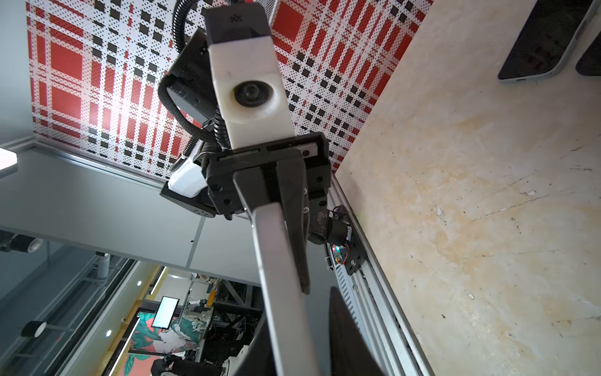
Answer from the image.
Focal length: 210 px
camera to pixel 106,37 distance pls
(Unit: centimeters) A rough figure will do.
57cm
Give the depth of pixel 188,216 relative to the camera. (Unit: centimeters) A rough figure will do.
86cm
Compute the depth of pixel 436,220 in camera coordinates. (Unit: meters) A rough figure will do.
0.36m
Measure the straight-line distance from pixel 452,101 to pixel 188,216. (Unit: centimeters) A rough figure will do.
93cm
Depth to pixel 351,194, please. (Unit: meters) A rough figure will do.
0.63m
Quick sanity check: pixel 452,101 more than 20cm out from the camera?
yep
